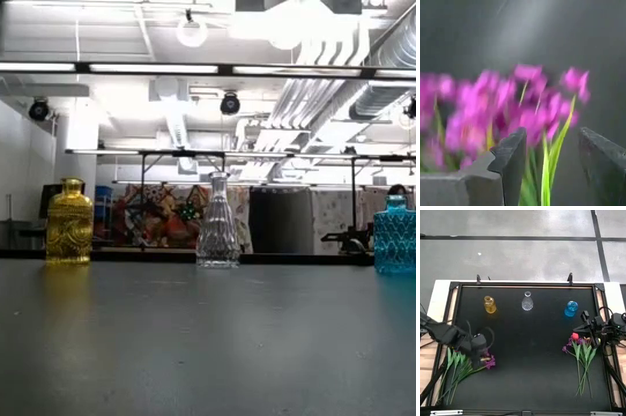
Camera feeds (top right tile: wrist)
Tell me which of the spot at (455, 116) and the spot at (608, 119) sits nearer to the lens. the spot at (455, 116)
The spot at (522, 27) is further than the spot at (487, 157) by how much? 125 mm
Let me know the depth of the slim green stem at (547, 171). 223 mm
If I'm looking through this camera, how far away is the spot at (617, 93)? 230 mm
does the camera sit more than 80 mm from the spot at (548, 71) yes
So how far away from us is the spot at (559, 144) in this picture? 225 mm
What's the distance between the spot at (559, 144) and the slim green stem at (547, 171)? 35 mm
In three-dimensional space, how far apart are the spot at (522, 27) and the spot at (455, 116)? 116 mm
